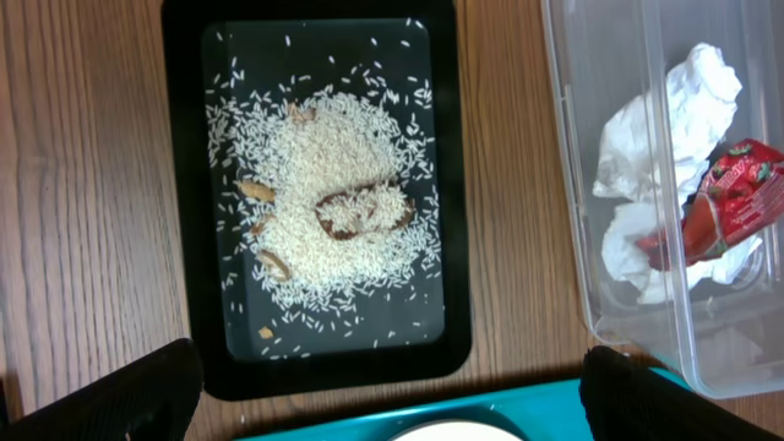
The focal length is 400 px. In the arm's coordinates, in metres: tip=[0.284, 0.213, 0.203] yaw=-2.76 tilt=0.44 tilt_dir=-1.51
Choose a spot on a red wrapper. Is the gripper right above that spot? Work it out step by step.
Red wrapper: at (739, 202)
Going straight down, the gripper lands at: (351, 255)
Error right in the picture ≈ 0.295 m
Error up in the picture ≈ 0.043 m
Picture right, in the arm's axes = (cos(yaw), sin(yaw)) = (cos(-2.76), sin(-2.76)) = (-0.928, -0.372)
Picture up, in the arm's axes = (-sin(yaw), cos(yaw)) = (0.372, -0.928)
Move = error right × picture right + error up × picture up = 0.295 × (-0.928, -0.372) + 0.043 × (0.372, -0.928) = (-0.258, -0.150) m
Target = tip + move = (0.284, 0.213) + (-0.258, -0.150) = (0.026, 0.063) m
Distance to move = √((-0.258)² + (-0.150)²) = 0.298 m
Lined up (within 0.02 m)? 0.298 ≥ 0.02, so no
